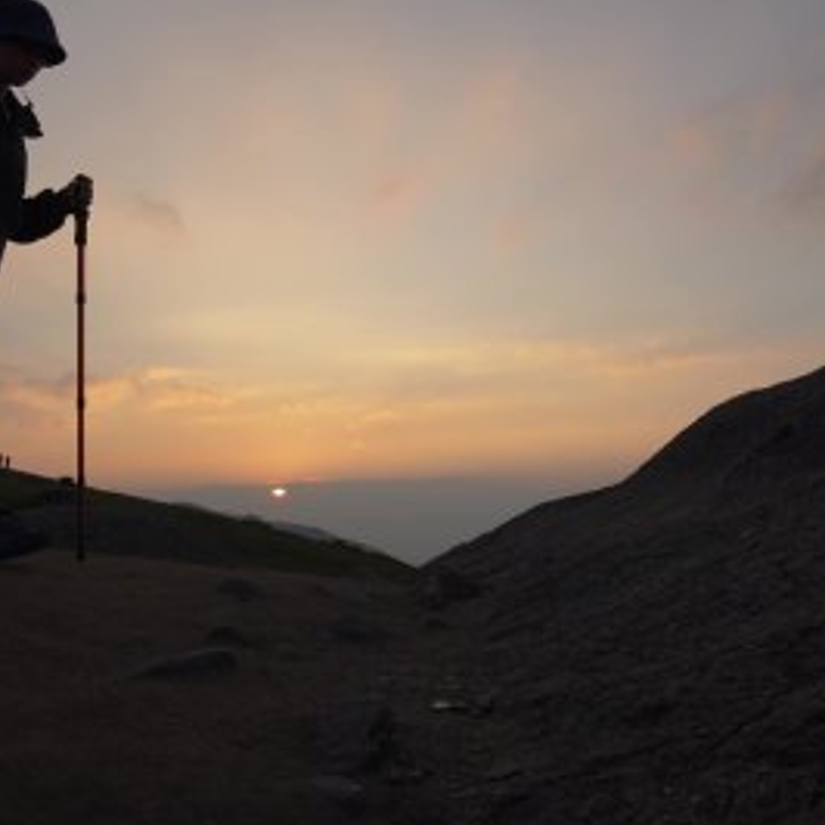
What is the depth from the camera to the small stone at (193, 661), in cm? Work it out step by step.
Edges: (134, 674), (240, 661)
Real size parallel to the image plane ≈ 37.0 cm
Size in the image = √((240 - 134)² + (674 - 661)²) = 107 px
Focal length ≈ 1150 px
Distance from the camera = focal length × real size / size in the image = 1150 × 37.0 / 107 = 397.7 cm
